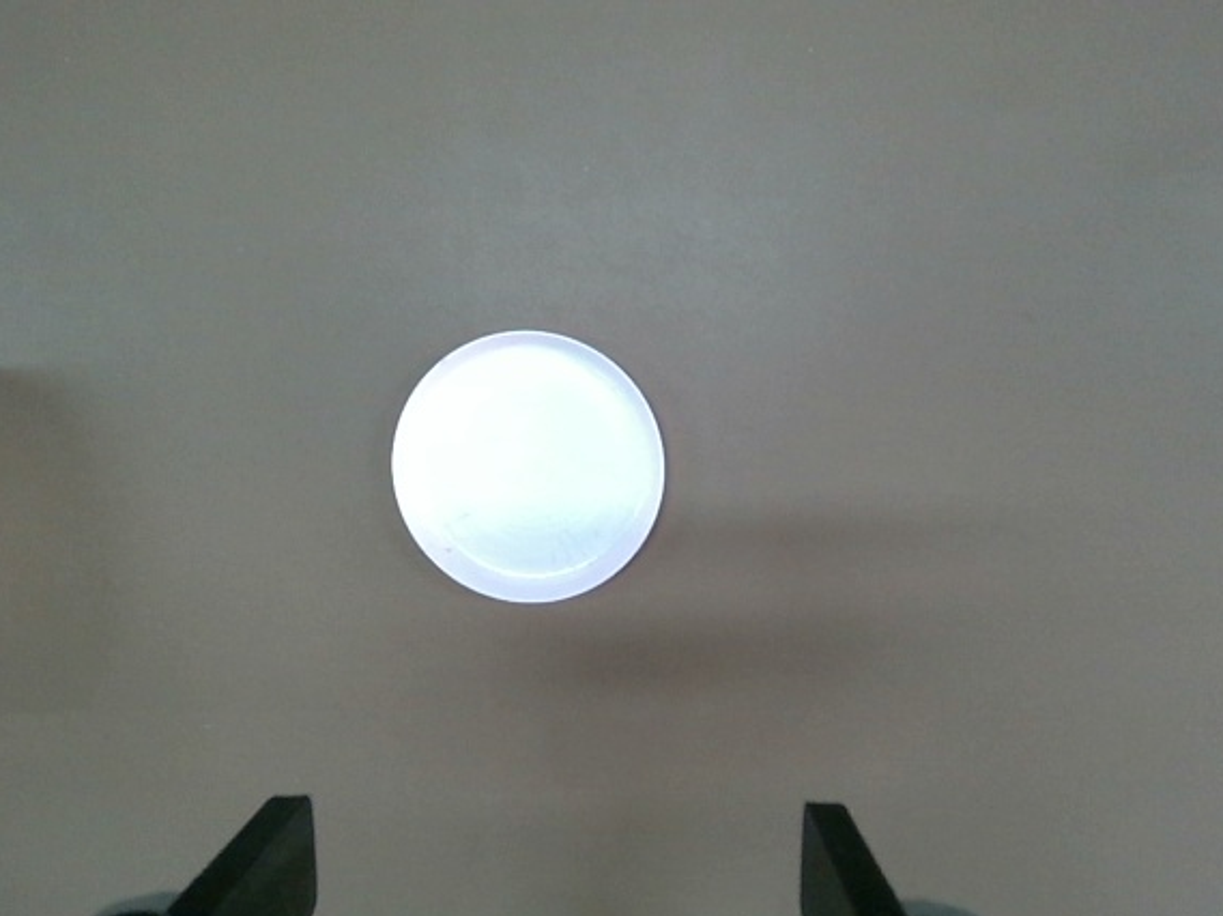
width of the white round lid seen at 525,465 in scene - 186 mm.
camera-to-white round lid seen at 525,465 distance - 572 mm.
